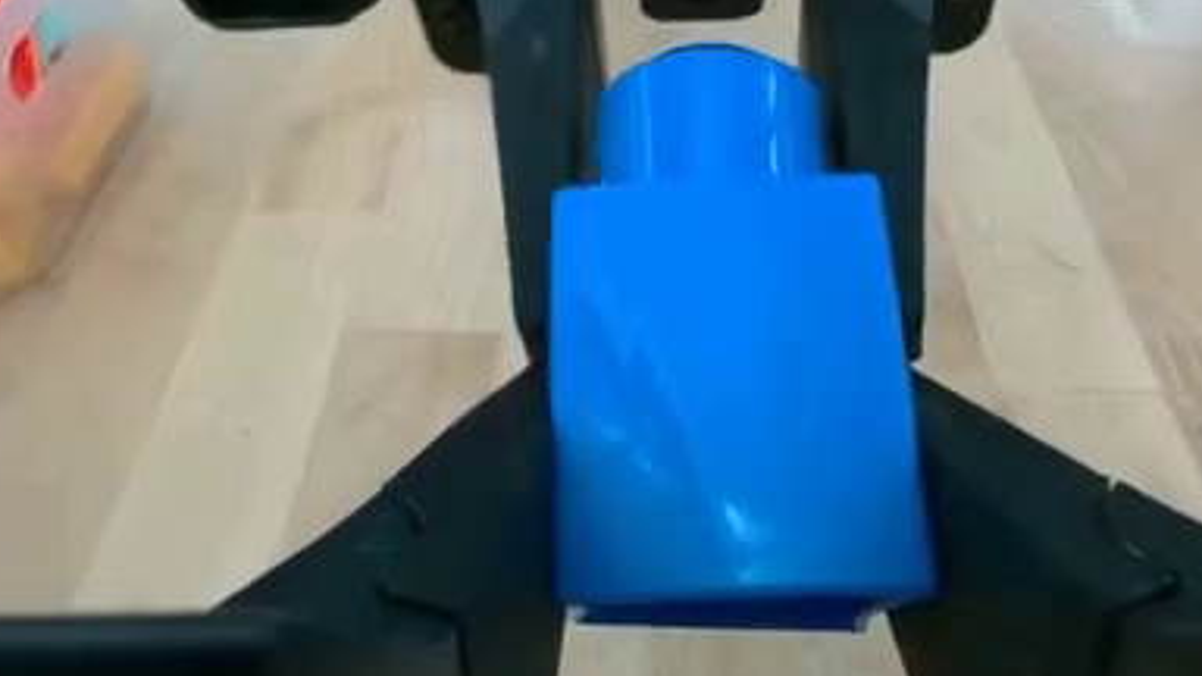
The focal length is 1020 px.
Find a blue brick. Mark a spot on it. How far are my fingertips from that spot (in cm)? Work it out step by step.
Where the fingertips would meet: pixel (703, 390), depth ≈ 11.0 cm
Blue brick: pixel (718, 386), depth ≈ 9.1 cm
Ahead = object depth - fingertip depth = 9.1 - 11.0 = -1.9 cm
Right of the fingertips ≈ 0.0 cm
Down from the fingertips ≈ -0.4 cm
Distance = √(ahead² + right² + down²) = √((-1.9)² + 0.0² + (-0.4)²) = 1.9 cm
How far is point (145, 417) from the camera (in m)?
0.28
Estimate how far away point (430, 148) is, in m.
0.36
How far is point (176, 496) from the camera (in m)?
0.26
